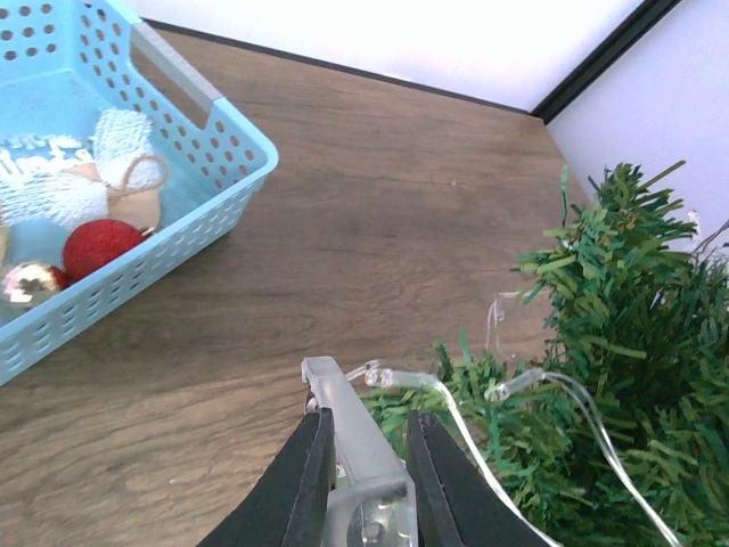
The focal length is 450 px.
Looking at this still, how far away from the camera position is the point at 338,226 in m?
0.43

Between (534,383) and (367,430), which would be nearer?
(367,430)

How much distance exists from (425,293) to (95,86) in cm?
33.8

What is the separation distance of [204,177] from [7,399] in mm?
197

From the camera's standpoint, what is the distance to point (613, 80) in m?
0.74

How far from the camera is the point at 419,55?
62.9cm

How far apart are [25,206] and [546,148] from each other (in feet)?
2.34

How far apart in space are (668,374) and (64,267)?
1.071 ft

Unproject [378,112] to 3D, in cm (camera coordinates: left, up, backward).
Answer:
(-1.2, 20.6, -55.6)

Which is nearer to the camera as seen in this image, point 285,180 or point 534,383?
point 534,383

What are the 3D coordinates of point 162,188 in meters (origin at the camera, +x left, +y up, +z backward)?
(0.161, 0.069, -0.345)

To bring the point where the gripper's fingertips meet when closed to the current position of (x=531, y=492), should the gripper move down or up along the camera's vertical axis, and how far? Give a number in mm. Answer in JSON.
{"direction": "down", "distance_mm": 49}

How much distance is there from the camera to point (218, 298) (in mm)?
333

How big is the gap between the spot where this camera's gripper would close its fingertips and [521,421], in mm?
70

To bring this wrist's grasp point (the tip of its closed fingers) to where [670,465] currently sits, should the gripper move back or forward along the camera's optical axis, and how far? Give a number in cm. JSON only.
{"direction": "forward", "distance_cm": 3.9}

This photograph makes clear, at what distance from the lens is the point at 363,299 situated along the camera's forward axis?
40.1 cm

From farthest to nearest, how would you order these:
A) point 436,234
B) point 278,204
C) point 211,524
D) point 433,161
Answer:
1. point 433,161
2. point 436,234
3. point 278,204
4. point 211,524

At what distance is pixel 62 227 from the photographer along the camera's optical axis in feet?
0.96

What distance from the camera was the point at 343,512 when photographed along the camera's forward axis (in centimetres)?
8.9

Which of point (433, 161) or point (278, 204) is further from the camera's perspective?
point (433, 161)

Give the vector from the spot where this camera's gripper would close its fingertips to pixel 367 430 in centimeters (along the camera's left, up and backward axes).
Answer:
(0.1, -0.2, -1.2)

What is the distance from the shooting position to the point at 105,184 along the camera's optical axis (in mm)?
307

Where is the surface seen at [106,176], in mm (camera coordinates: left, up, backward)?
(183, 71, -308)

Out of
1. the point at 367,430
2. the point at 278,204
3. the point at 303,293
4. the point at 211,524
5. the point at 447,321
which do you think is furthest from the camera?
the point at 447,321

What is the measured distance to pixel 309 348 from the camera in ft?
1.15

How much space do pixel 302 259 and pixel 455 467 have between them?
1.089ft

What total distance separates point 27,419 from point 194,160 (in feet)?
0.68
